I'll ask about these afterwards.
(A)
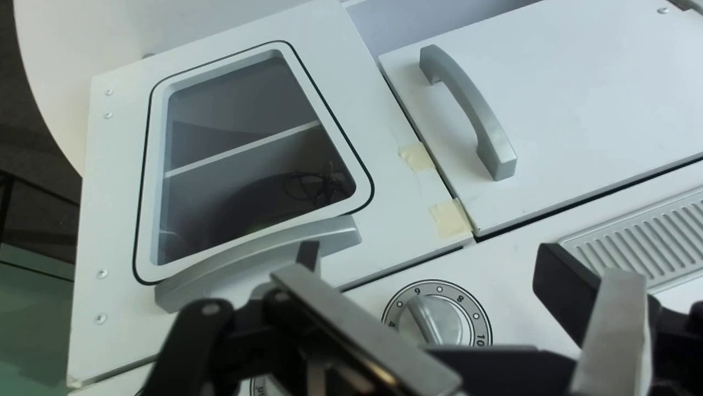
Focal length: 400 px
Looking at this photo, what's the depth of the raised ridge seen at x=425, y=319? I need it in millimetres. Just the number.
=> 208
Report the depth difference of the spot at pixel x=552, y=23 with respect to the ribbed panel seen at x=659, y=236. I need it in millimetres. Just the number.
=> 92
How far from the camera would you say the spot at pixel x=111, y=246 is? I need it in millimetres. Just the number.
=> 274
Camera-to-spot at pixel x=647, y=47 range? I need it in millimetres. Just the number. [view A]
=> 288
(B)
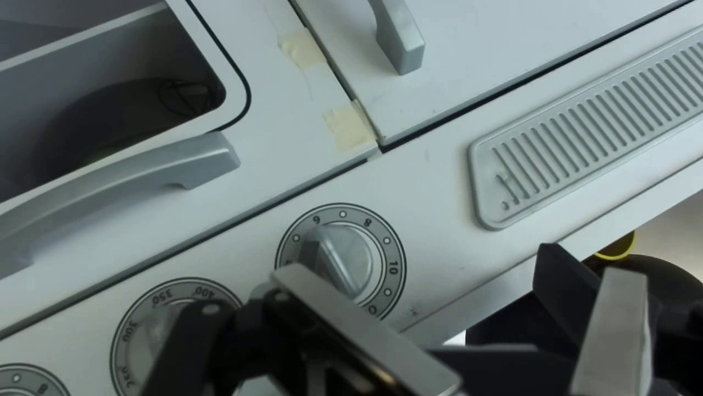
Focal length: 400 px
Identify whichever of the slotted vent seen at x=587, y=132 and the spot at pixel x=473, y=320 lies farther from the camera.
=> slotted vent seen at x=587, y=132
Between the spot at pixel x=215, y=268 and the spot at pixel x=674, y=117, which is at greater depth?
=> spot at pixel x=674, y=117
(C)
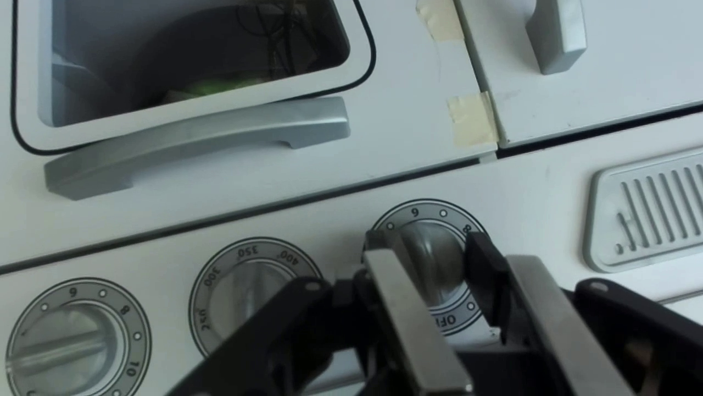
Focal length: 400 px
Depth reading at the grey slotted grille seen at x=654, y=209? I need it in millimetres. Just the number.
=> 174
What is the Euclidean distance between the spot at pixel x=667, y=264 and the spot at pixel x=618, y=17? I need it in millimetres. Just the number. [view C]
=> 113
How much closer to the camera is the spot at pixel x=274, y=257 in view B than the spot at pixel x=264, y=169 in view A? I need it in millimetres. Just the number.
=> 159
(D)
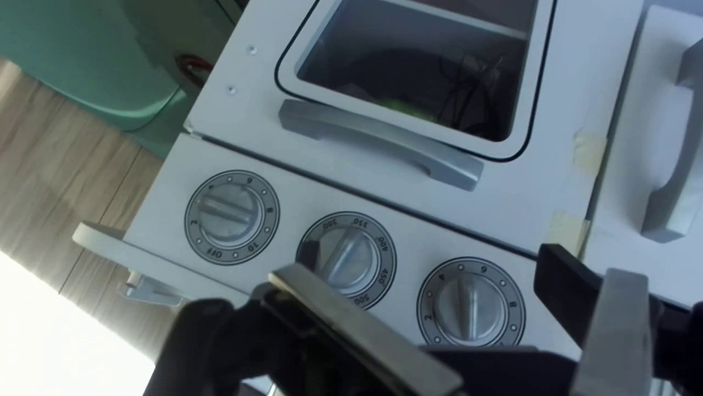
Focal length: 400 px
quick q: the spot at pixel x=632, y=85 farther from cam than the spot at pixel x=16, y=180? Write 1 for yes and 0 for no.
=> 0
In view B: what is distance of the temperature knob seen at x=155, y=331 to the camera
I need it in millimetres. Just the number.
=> 166
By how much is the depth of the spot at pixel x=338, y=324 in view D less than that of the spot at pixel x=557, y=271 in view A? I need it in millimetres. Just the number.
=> 57
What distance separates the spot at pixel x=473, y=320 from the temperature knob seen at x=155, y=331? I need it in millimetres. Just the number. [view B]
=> 132
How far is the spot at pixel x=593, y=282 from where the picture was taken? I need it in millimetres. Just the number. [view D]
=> 128
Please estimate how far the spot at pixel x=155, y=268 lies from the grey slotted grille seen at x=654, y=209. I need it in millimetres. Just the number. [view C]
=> 214
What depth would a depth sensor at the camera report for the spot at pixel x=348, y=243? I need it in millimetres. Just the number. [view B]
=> 178
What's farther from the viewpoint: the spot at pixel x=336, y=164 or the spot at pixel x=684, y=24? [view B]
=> spot at pixel x=684, y=24
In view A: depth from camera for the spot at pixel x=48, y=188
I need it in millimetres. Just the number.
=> 1313
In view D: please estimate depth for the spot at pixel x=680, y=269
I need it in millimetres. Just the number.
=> 217
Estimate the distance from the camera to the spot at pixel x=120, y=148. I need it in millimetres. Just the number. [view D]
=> 1241
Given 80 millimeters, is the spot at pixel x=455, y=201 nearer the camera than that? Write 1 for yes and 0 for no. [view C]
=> 0
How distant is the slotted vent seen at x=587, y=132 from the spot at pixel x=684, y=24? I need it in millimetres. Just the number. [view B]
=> 99
